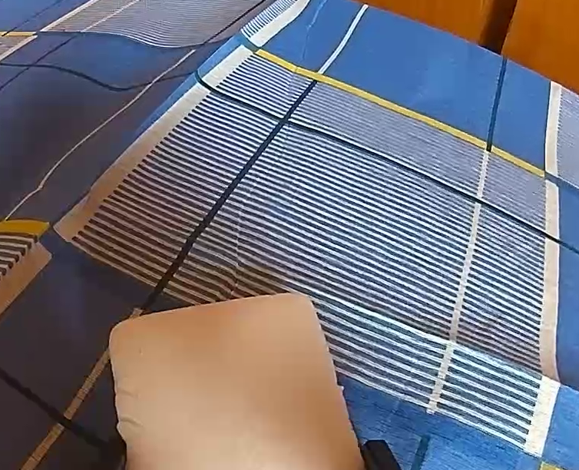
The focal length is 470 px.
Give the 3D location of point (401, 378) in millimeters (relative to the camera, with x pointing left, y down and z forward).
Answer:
(-34, 41, 132)

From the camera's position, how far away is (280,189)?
0.182 meters

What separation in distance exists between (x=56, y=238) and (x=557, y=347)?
0.609 feet

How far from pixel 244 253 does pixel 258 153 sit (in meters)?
0.055

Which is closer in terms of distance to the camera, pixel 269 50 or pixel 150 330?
pixel 150 330

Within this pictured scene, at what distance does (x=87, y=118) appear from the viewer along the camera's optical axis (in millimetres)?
206

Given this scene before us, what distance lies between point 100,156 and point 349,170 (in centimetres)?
10.3

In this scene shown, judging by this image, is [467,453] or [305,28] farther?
[305,28]

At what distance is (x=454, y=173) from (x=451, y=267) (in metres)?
0.057

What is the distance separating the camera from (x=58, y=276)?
14.2cm

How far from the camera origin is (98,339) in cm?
13.0

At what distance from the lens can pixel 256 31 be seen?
25.9cm

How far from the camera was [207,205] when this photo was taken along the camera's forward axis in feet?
0.563

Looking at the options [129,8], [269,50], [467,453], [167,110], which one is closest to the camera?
[467,453]

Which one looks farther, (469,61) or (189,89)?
(469,61)

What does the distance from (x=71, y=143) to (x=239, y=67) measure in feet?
0.308

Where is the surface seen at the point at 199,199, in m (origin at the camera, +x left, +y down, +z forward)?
(0.033, -0.014, 0.173)

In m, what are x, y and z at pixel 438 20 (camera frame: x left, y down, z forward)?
(-0.118, -0.172, 0.332)

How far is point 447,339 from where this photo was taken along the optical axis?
14.3 cm

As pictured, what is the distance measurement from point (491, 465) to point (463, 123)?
17.4cm

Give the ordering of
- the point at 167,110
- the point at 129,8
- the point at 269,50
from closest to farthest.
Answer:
the point at 167,110 → the point at 269,50 → the point at 129,8

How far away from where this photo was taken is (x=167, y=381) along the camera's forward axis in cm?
11.1

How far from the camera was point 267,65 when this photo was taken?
243mm
